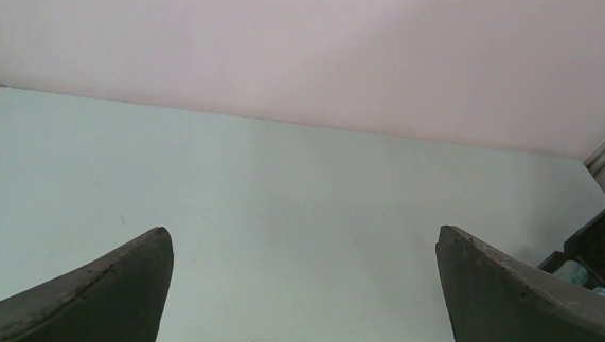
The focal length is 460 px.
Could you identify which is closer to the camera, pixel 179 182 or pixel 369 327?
pixel 369 327

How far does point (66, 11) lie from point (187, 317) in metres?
0.435

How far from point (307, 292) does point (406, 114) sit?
1.293ft

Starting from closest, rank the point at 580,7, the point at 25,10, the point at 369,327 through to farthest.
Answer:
the point at 369,327 < the point at 25,10 < the point at 580,7

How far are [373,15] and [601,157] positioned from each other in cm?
63.8

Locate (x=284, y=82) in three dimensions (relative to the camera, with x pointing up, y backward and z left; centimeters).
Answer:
(14.3, -73.8, 2.9)

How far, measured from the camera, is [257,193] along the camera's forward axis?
2.198 feet

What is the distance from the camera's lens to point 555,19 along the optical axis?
0.706m

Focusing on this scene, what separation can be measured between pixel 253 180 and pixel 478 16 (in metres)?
0.420

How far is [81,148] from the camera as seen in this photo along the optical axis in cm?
64.3

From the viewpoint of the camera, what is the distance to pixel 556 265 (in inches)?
25.57

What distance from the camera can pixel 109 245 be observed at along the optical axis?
1.821ft

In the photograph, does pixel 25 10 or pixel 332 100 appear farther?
pixel 332 100

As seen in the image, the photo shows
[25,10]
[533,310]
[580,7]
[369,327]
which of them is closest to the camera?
[533,310]

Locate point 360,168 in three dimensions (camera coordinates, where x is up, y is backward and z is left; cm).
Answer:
(0.3, -76.3, -9.8)

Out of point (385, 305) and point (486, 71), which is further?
point (486, 71)

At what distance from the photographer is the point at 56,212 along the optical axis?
56.7 cm

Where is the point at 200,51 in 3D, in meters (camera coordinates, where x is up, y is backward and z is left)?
(0.177, -0.682, 0.151)

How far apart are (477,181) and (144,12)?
0.614 m

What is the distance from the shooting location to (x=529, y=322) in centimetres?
8.6

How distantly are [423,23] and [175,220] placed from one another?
0.460 m

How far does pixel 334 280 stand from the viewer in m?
0.602

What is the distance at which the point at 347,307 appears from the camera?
0.579m
